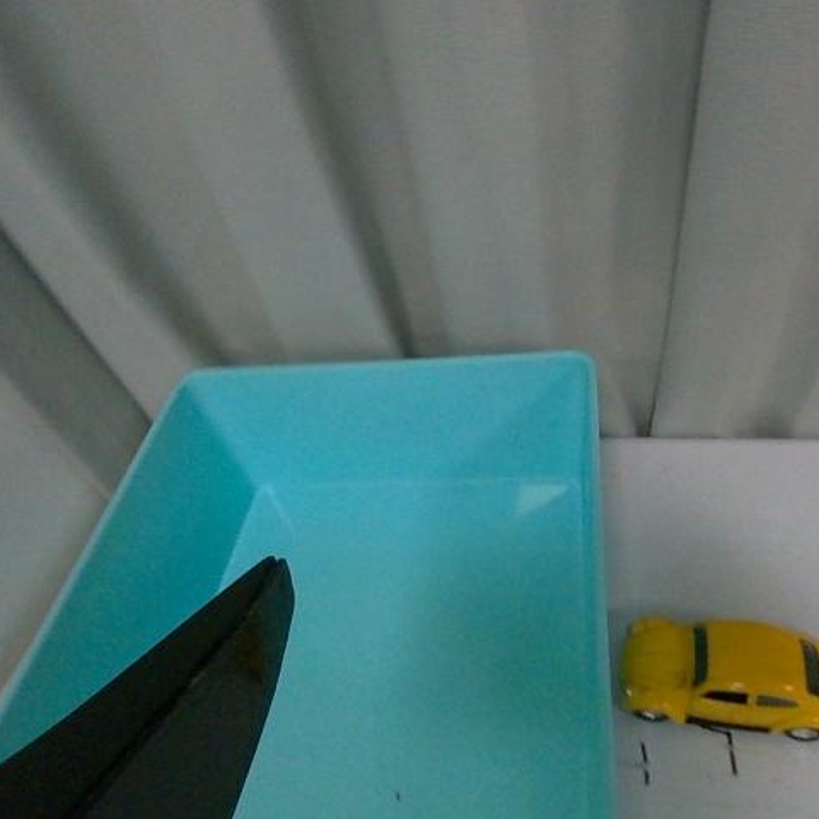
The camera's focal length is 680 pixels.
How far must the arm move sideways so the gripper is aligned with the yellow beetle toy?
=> Looks like 3.8in right.
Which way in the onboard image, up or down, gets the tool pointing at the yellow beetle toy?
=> The gripper should go down.
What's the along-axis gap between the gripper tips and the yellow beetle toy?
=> 5.0in.
